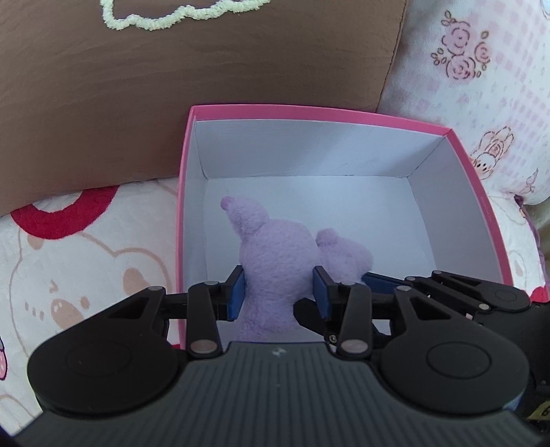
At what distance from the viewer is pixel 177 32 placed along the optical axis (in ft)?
0.494

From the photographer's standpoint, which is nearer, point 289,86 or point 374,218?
point 289,86

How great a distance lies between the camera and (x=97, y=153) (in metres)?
0.222

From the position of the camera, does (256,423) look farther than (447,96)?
No

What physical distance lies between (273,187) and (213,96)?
0.423 ft

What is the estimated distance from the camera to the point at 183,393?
43 mm

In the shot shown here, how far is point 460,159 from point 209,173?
28.9 cm

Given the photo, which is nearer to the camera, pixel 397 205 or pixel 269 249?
pixel 269 249

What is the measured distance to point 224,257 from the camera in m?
0.250

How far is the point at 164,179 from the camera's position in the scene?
0.919ft

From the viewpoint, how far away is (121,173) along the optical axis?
0.251 metres

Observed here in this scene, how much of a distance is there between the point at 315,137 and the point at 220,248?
0.147 m

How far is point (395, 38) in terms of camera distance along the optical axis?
0.179 metres

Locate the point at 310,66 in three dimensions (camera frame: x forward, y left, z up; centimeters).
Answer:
(19.3, -3.0, 12.7)

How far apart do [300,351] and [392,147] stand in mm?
264

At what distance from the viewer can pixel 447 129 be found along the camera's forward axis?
0.237 m

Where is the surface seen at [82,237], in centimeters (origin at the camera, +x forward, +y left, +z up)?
(23.1, 22.3, -2.7)

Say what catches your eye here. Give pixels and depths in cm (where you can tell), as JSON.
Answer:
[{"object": "open pink box", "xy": [309, 115], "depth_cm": 21.9}, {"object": "pink floral pillow", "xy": [481, 69]}, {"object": "brown cushion", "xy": [103, 96], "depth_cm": 17.5}, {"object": "purple plush toy", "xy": [278, 265], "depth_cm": 13.5}, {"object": "bear-print blanket", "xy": [69, 268], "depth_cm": 21.3}]
